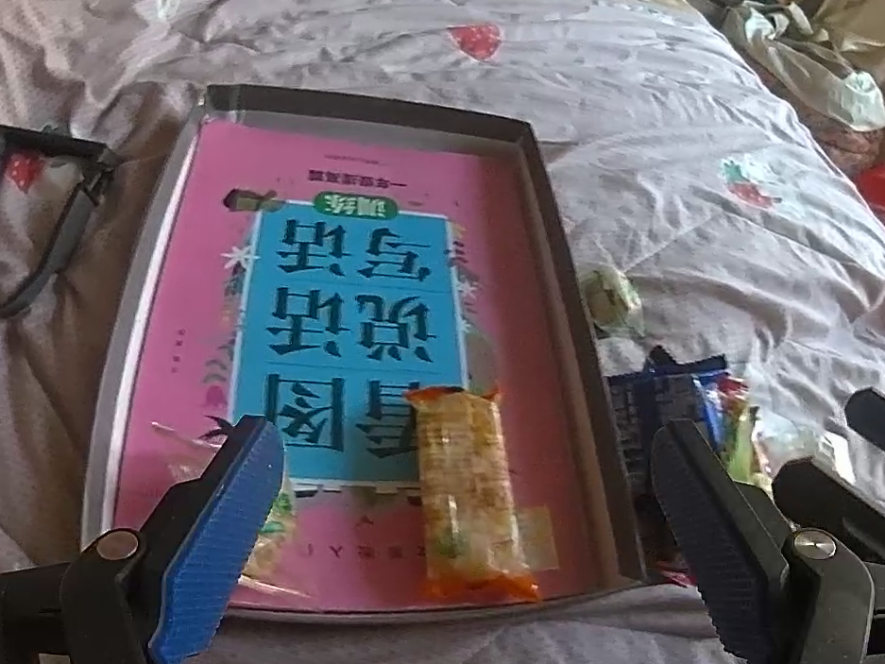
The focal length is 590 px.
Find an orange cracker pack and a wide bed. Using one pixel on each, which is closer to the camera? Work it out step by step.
Orange cracker pack: at (471, 494), depth ≈ 22.9 cm
Wide bed: at (315, 41), depth ≈ 46.4 cm
Compare the depths: 22.9 < 46.4
Answer: orange cracker pack
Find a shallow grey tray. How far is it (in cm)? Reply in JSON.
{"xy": [585, 305], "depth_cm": 30.2}
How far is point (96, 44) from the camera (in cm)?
35.7
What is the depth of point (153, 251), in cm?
27.2
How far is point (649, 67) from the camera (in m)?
0.60
